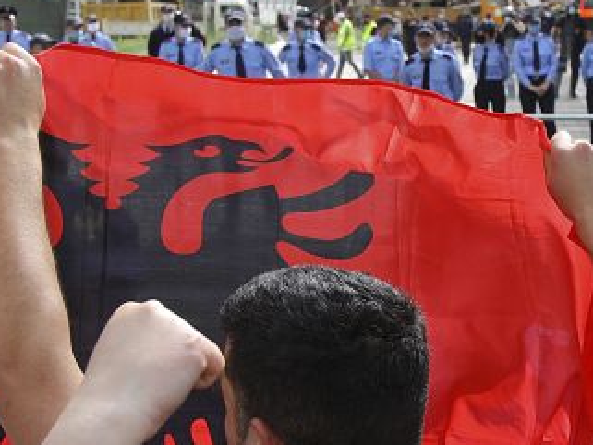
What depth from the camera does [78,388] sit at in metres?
1.87

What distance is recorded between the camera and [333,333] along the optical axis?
6.13 feet

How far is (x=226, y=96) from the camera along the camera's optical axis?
116 inches

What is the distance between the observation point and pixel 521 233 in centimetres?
284

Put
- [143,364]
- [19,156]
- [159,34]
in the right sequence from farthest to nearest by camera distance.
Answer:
[159,34] → [19,156] → [143,364]

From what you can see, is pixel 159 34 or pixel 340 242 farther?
pixel 159 34

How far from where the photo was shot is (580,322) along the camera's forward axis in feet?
9.18

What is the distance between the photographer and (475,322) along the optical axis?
281 cm

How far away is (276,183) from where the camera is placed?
9.48ft

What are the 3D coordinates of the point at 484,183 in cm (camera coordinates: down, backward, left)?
(-7, -286, -36)

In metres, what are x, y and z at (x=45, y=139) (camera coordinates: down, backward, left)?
(-0.15, -2.81, 0.45)

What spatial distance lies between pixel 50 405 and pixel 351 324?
0.46 m

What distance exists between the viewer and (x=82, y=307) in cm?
276

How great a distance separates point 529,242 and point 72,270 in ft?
2.78

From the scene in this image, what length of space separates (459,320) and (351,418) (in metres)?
0.98

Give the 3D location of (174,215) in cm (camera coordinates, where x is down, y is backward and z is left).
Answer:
(-1, -282, 22)

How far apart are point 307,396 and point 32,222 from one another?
622 millimetres

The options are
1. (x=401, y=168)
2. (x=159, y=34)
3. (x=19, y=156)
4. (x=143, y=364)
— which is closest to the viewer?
(x=143, y=364)

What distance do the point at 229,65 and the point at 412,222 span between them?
16171 millimetres

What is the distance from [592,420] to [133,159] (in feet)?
3.20

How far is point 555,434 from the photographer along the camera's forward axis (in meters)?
2.71

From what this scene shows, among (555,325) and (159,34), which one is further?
(159,34)
